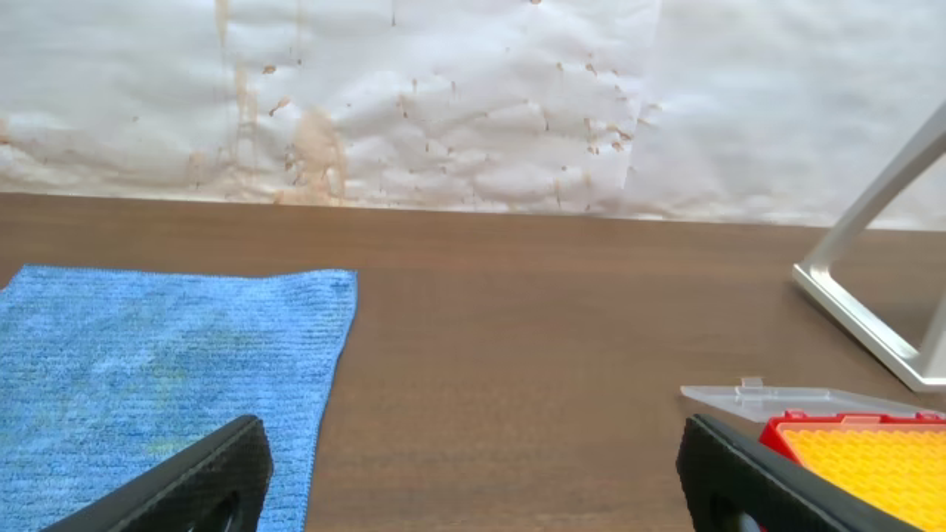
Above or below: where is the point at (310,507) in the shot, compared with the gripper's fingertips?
below
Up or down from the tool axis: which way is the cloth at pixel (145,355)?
down
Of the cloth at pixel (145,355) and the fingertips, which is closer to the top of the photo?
the cloth at pixel (145,355)
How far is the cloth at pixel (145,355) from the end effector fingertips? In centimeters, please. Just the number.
34.0
